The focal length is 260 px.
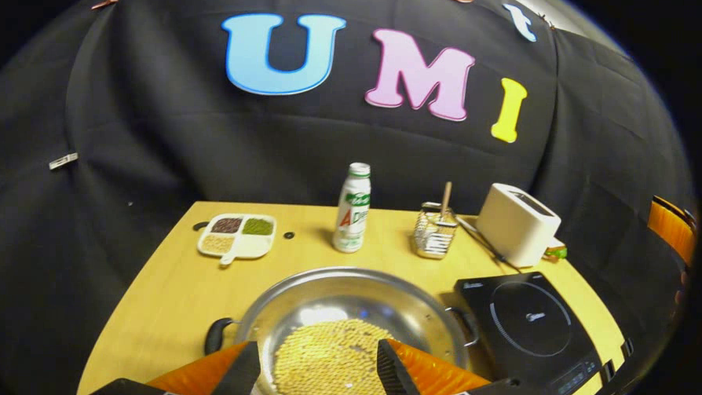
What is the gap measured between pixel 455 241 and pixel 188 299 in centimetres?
63.9

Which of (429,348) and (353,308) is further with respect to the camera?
(353,308)

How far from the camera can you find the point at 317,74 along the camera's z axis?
0.618 m

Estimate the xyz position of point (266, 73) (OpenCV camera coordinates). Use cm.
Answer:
(-21.1, -39.1, 57.9)

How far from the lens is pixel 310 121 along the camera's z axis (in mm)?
678

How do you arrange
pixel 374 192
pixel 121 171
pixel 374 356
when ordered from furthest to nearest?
pixel 374 192, pixel 121 171, pixel 374 356

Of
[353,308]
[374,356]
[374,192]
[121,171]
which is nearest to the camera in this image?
[374,356]

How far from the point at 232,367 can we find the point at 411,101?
79.9 cm

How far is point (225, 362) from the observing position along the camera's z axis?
0.296 ft

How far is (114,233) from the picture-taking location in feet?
1.695

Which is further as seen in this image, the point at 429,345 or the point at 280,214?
the point at 280,214

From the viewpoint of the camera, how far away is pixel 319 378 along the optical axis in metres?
0.228

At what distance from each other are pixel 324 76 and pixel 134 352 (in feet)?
2.627

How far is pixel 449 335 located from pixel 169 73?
0.885 meters

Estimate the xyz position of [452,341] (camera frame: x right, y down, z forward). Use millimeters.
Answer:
(142, 205, 260)

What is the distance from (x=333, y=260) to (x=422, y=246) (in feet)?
0.676

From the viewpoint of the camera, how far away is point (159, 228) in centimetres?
62.5

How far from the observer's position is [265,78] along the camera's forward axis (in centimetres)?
58.4

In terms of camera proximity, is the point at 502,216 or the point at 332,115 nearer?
the point at 502,216

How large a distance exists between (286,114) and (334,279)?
524 millimetres

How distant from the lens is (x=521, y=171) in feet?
3.014

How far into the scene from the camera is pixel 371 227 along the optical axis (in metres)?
0.652

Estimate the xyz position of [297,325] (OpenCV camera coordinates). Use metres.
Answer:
(-0.072, 0.203, 0.304)
